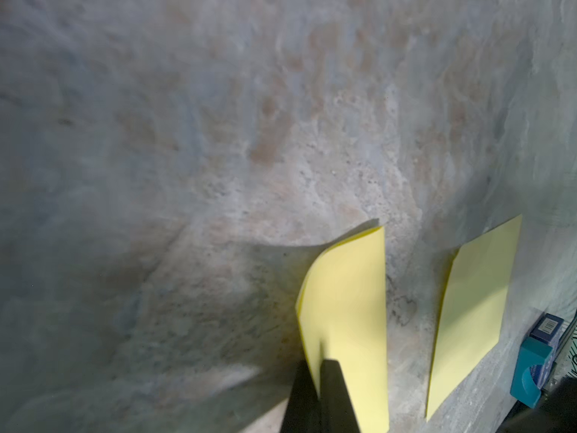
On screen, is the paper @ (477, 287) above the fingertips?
Yes.
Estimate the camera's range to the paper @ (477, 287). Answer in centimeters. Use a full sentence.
The paper @ (477, 287) has a depth from the camera of 18.1 centimetres.
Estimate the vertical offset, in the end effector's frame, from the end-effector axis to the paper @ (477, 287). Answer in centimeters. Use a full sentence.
The TCP, moving up or down in the gripper frame to center on the paper @ (477, 287), needs to go 2.8 centimetres down.
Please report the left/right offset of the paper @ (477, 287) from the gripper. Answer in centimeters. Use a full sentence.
The TCP must translate sideways to align with the paper @ (477, 287), by 11.4 centimetres right.
